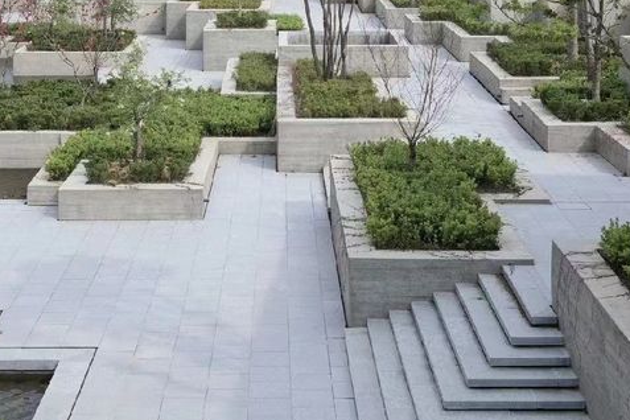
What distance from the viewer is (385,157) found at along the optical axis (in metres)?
10.9

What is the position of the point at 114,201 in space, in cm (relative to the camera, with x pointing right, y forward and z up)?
(-194, 1142, 8)

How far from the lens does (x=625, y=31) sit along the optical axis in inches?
758

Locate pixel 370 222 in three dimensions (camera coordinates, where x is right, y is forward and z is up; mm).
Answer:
(414, 8932, -93)

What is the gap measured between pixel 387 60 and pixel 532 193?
20.3 ft

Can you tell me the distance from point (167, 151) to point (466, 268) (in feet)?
14.7

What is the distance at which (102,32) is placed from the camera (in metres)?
17.5

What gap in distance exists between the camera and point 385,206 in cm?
922

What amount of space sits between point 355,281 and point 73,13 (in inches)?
459

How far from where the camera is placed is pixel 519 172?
11.5 meters

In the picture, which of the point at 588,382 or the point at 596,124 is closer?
the point at 588,382

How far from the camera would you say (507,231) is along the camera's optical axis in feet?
30.6

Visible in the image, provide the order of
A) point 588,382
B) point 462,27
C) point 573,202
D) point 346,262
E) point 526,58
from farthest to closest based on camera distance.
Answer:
point 462,27, point 526,58, point 573,202, point 346,262, point 588,382

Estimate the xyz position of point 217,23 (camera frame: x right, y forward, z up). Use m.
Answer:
(-1.63, 19.69, 3.12)

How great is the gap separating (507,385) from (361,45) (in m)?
10.1

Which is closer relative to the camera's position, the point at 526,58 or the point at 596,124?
the point at 596,124

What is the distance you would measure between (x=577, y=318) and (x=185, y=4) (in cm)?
1661

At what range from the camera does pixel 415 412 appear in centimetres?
721

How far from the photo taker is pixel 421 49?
64.8 ft

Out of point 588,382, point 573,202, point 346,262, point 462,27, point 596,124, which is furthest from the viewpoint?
point 462,27

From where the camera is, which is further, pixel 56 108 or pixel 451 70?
pixel 451 70

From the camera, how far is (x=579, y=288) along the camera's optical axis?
730cm

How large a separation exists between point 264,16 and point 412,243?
11.6 meters
